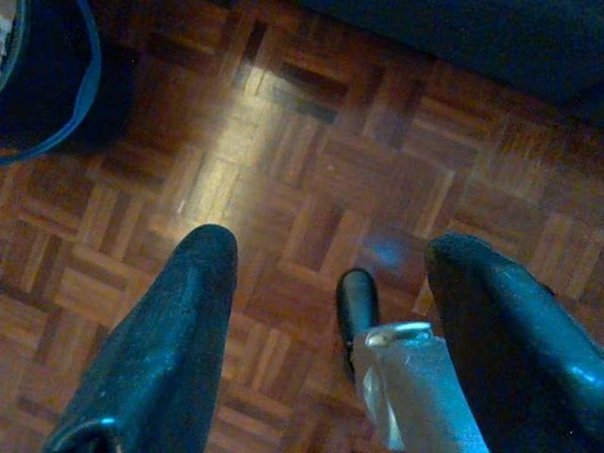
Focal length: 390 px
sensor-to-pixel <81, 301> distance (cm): 72
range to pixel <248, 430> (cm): 70
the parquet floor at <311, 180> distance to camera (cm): 67
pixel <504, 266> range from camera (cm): 7
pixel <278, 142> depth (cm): 68
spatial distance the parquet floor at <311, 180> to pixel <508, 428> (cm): 62
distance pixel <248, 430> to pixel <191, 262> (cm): 73
